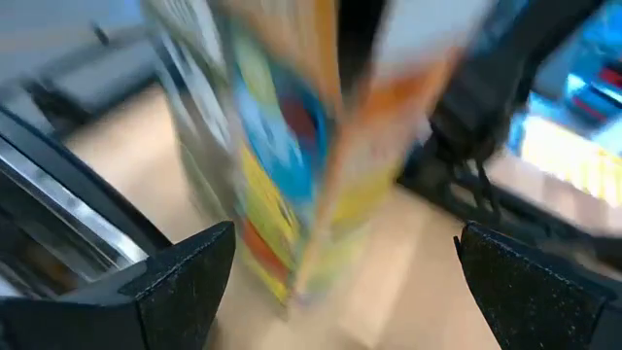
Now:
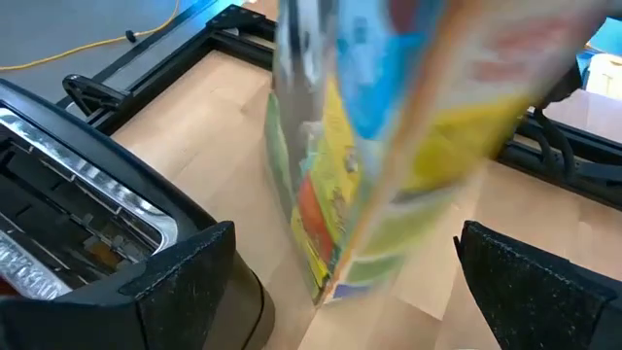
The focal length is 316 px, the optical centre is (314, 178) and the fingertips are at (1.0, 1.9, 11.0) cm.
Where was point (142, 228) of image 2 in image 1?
[96, 242]
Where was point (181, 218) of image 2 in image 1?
[135, 235]
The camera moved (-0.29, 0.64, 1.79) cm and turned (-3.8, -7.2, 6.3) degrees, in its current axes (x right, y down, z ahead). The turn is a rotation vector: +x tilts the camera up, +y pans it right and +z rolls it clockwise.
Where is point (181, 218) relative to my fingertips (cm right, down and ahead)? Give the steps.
Same point in image 1: (135, 235)
Lens distortion: small
Corrected for the turn = (135, 235) rotated by (3.8, 7.2, -6.3) degrees = (191, 227)
Shift in x = 191 - 181 = 10 px
Pixels from centre = 191 - 314 = -123 px
Depth = (focal length * move right - pixels from centre * move ahead) / shift = (316 * (-0.29) - (-123) * 1.79) / 10 = (-91.64 - (-220.17)) / 10 = 128.53 / 10 = 12.9 cm
Right of the camera = (x - centre x) * depth / focal length = (181 - 314) * 12.9 / 316 = -5.4 cm
Down from the camera = (y - centre y) * depth / focal length = (218 - 178) * 12.9 / 316 = 1.6 cm
Offset = (right, down, depth) - fingertips = (-5.4, 1.6, 12.9) - (1.0, 1.9, 11.0) = (-6.4, -0.3, 1.9) cm
Is that point where the fingertips would close? no
